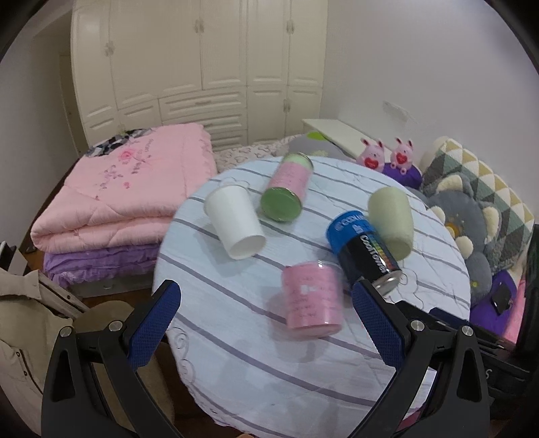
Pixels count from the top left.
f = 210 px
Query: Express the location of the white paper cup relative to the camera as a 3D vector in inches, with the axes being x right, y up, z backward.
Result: (-1.8, 0.6, -10.4)
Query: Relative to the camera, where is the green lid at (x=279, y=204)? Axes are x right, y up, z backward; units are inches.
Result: (0.9, 1.0, -12.2)
